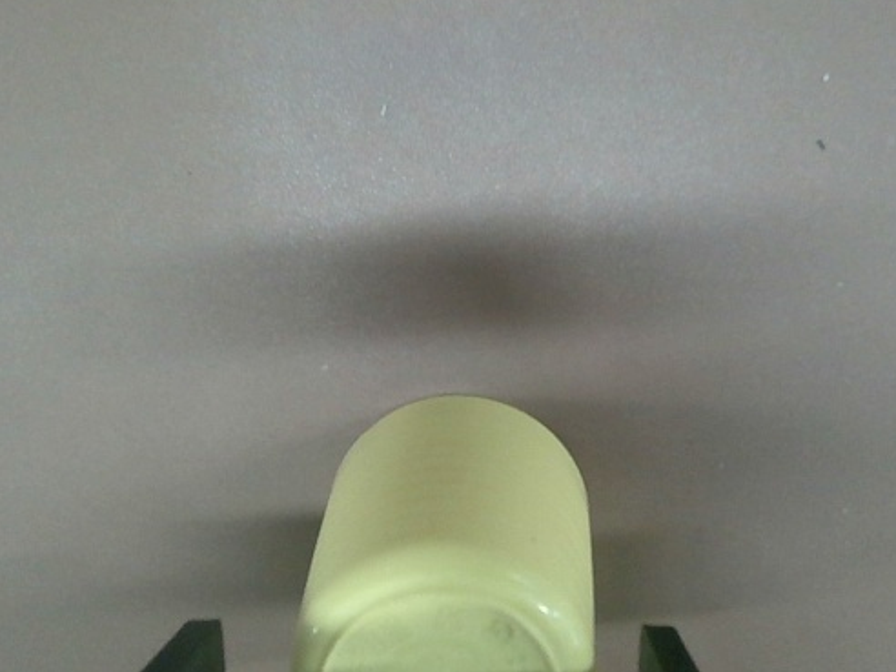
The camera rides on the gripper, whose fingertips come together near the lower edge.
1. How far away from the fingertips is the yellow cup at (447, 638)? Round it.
0.05 m
